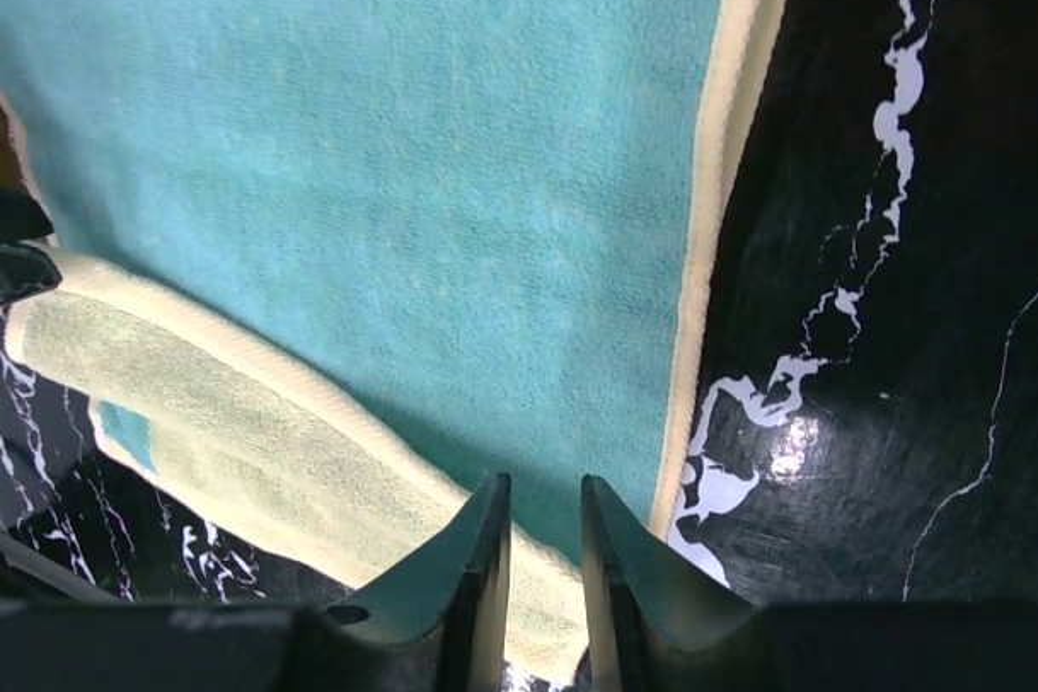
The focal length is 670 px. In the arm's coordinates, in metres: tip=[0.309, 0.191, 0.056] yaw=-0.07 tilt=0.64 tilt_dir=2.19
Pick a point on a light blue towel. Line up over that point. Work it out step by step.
Light blue towel: pixel (426, 188)
Spot straight below the gripper: (606, 427)
Offset right in the image: about -0.052 m
Offset up in the image: about 0.060 m
Image right, in the arm's axes = (cos(yaw), sin(yaw)) = (cos(-0.07), sin(-0.07)) = (0.998, -0.070)
Image up, in the arm's axes = (-sin(yaw), cos(yaw)) = (0.070, 0.998)
Move = offset right * image right + offset up * image up = -0.052 * (0.998, -0.070) + 0.060 * (0.070, 0.998) = (-0.048, 0.064) m
Goal = tip + move = (0.309, 0.191) + (-0.048, 0.064) = (0.261, 0.255) m
Distance to move = sqrt((-0.048)^2 + 0.064^2) = 0.080 m
Lined up to begin with (within 0.02 m)? 0.080 >= 0.02, so no
